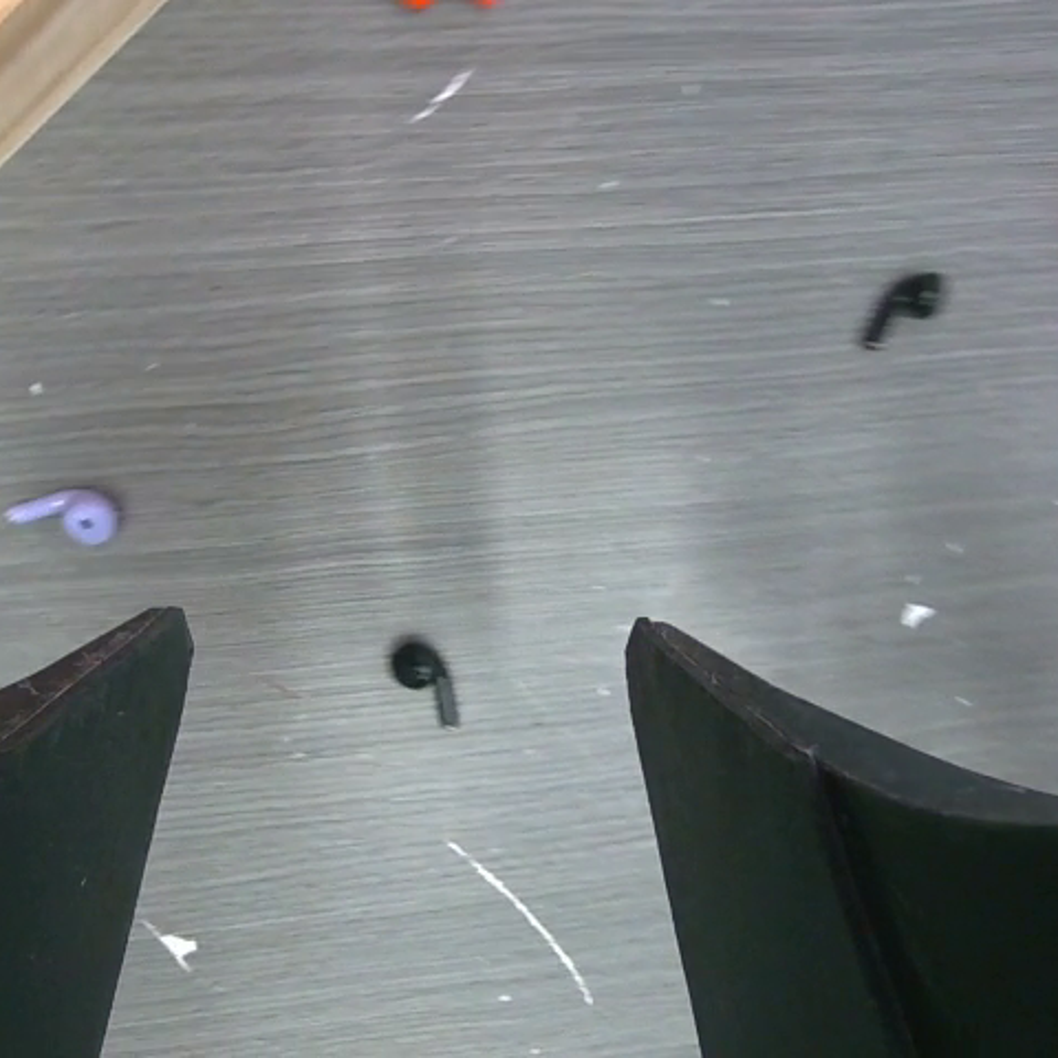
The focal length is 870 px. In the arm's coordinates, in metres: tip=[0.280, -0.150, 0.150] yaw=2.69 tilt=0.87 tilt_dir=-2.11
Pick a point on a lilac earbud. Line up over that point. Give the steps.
Lilac earbud: pixel (91, 516)
Going straight down, the gripper lands at: (363, 575)
Offset right in the picture ≈ -0.084 m
Offset up in the picture ≈ 0.018 m
Picture right, in the arm's axes = (cos(yaw), sin(yaw)) = (cos(2.69), sin(2.69)) = (-0.900, 0.436)
Picture up, in the arm's axes = (-sin(yaw), cos(yaw)) = (-0.436, -0.900)
Move = offset right × picture right + offset up × picture up = -0.084 × (-0.900, 0.436) + 0.018 × (-0.436, -0.900) = (0.068, -0.053) m
New position = tip + move = (0.280, -0.150) + (0.068, -0.053) = (0.348, -0.203) m
Distance to move = √(0.068² + (-0.053)²) = 0.086 m
Lined up before moving (within 0.02 m)? 0.086 ≥ 0.02, so no
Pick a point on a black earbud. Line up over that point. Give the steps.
Black earbud: pixel (913, 296)
Going straight down, the gripper lands at: (363, 575)
Offset right in the picture ≈ 0.183 m
Offset up in the picture ≈ 0.095 m
Picture right, in the arm's axes = (cos(yaw), sin(yaw)) = (cos(2.69), sin(2.69)) = (-0.900, 0.436)
Picture up, in the arm's axes = (-sin(yaw), cos(yaw)) = (-0.436, -0.900)
Move = offset right × picture right + offset up × picture up = 0.183 × (-0.900, 0.436) + 0.095 × (-0.436, -0.900) = (-0.206, -0.006) m
New position = tip + move = (0.280, -0.150) + (-0.206, -0.006) = (0.074, -0.156) m
Distance to move = √((-0.206)² + (-0.006)²) = 0.206 m
Lined up before moving (within 0.02 m)? 0.206 ≥ 0.02, so no
